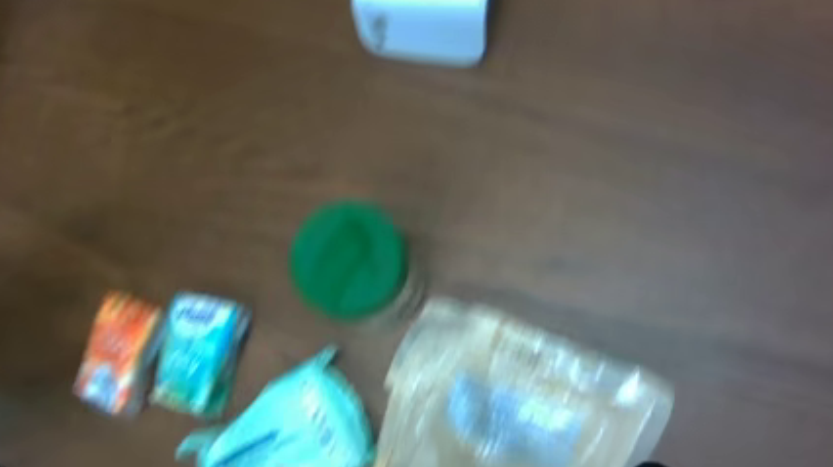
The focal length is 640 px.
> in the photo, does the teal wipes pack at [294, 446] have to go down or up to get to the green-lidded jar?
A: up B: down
A
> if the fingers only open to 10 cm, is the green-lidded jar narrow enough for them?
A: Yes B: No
A
